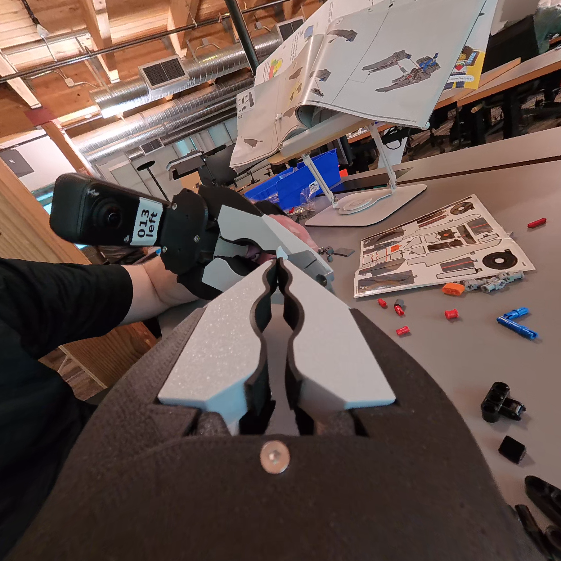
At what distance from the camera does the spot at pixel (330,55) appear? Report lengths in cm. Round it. 42
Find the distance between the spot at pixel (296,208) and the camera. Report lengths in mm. 696
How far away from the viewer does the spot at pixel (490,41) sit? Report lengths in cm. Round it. 234
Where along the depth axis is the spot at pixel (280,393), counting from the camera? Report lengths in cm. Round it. 21
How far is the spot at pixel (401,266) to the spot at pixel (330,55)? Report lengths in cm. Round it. 38
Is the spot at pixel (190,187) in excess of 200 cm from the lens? yes
